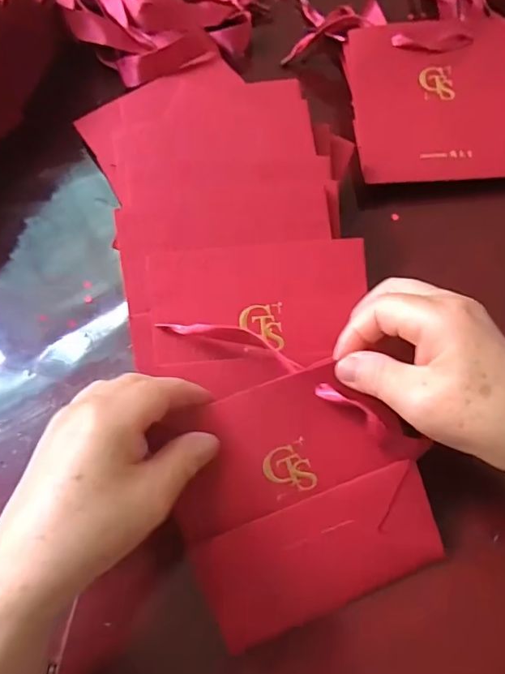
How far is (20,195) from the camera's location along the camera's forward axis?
50.1cm

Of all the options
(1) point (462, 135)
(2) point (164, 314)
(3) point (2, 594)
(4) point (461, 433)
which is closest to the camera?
(3) point (2, 594)

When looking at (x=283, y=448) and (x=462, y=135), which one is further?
(x=462, y=135)

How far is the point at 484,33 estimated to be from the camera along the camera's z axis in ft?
1.390

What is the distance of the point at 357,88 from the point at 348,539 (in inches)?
14.07

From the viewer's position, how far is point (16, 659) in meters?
0.193

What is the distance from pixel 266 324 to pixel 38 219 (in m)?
0.327

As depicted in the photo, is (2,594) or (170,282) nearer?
(2,594)

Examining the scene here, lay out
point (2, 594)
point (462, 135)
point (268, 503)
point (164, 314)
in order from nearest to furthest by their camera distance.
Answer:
point (2, 594)
point (268, 503)
point (164, 314)
point (462, 135)

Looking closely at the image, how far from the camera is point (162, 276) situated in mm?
318

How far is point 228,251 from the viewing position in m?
0.327

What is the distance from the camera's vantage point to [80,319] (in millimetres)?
597

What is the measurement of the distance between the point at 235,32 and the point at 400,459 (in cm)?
42.4

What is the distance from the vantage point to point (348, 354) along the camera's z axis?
264 millimetres

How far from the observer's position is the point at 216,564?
0.258 metres

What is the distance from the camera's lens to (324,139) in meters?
0.372

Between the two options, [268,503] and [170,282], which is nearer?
[268,503]

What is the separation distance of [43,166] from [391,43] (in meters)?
0.338

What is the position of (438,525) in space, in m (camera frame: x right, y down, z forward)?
(0.116, 0.117, 0.286)

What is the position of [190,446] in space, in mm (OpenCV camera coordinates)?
(-33, 59, 256)

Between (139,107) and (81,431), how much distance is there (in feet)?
0.885

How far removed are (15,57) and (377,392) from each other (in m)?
0.402

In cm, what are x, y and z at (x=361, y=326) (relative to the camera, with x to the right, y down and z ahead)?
(5.9, -0.5, 25.9)
